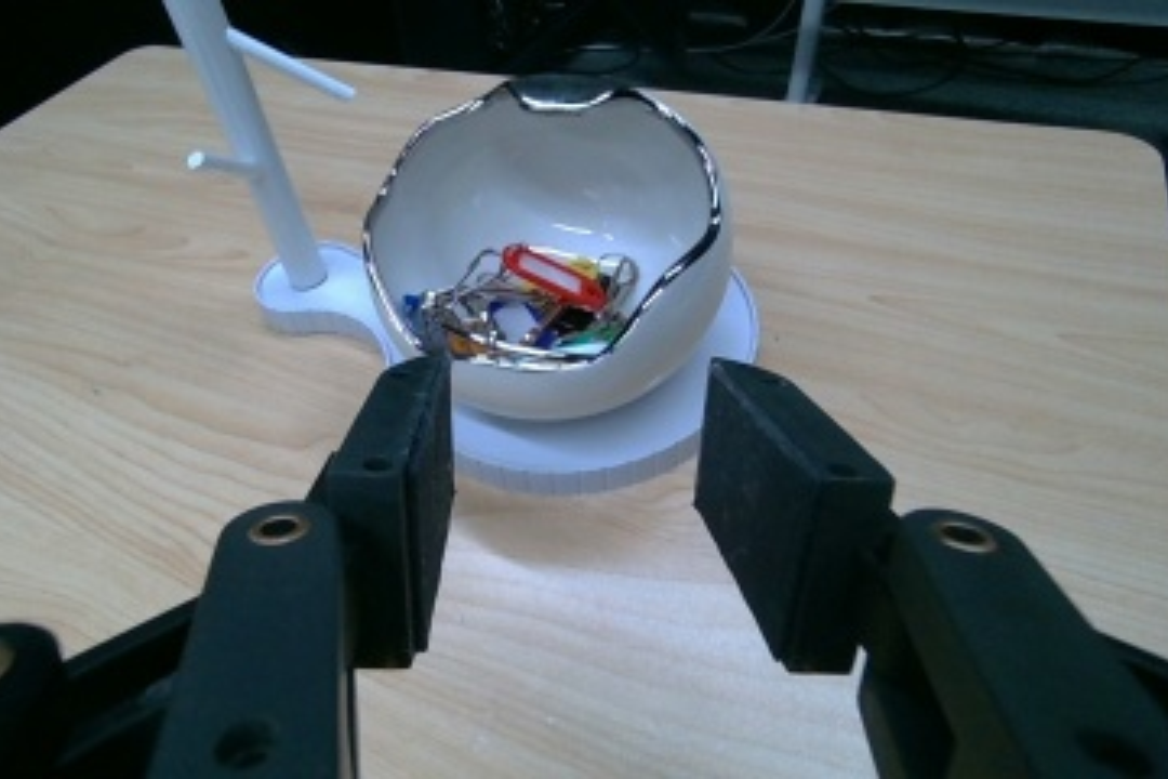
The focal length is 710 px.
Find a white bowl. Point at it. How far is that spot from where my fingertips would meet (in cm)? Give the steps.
Where the fingertips would meet: at (577, 430), depth: about 11.2 cm
White bowl: at (562, 170), depth: about 29.7 cm
Ahead = object depth - fingertip depth = 29.7 - 11.2 = 18.5 cm
Right of the fingertips: about 0.9 cm
Down from the fingertips: about -9.8 cm
Total distance = sqrt(ahead^2 + right^2 + down^2) = sqrt(18.5^2 + 0.9^2 + (-9.8)^2) = 21.0 cm
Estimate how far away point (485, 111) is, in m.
0.275
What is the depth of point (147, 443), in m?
0.329
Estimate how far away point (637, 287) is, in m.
0.311
